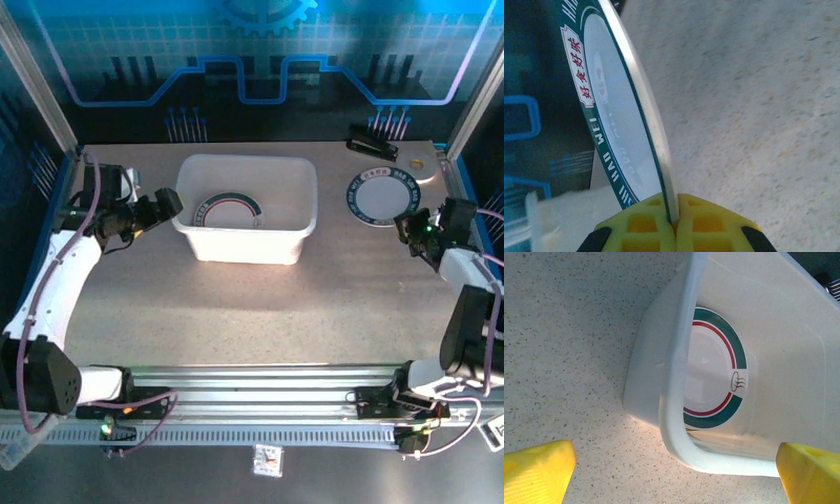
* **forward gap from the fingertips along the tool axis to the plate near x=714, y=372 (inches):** 9.1
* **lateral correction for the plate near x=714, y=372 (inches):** 2.5 right
